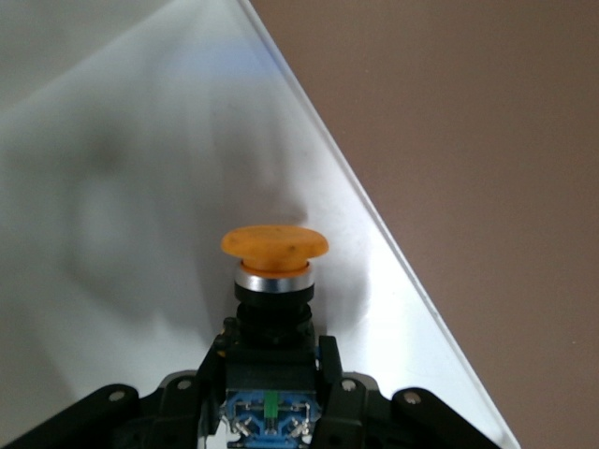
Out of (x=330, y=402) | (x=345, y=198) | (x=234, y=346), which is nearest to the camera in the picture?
(x=330, y=402)

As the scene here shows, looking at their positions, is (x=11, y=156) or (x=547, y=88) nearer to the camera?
(x=11, y=156)

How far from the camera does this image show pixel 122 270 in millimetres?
170

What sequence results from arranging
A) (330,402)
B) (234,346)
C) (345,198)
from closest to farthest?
1. (330,402)
2. (234,346)
3. (345,198)

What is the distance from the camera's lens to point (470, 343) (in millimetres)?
197

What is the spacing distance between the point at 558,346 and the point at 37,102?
0.28 meters

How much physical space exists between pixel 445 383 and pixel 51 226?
20.6 centimetres

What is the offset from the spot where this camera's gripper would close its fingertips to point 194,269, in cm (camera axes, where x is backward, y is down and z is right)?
(-0.8, -3.9, -4.0)

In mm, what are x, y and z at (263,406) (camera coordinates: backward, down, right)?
(-134, 67, -14)

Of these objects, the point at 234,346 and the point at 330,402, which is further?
the point at 234,346

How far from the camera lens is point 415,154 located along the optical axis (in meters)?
0.18

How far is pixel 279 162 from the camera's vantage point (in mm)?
164

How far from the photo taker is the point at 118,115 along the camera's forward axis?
0.495 ft

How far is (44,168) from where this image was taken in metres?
0.15

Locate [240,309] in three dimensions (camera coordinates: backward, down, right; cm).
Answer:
(-14.9, 3.4, -2.5)

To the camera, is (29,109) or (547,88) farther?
(547,88)

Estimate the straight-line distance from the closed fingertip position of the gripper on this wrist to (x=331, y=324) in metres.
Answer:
0.03

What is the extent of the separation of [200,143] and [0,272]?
0.11 metres

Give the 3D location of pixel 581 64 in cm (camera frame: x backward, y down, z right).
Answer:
(-17.9, -8.1, 13.9)

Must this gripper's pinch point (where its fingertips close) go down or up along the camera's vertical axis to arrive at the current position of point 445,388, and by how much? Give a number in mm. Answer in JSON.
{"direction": "down", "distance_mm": 26}

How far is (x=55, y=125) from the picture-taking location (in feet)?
0.49

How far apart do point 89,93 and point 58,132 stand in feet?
0.07

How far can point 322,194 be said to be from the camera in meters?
0.17

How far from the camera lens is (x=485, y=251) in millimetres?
191

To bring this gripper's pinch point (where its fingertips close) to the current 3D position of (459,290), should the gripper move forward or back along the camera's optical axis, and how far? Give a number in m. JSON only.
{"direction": "forward", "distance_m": 0.028}

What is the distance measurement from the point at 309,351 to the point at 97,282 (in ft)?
0.35

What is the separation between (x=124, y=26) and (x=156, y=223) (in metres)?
0.08
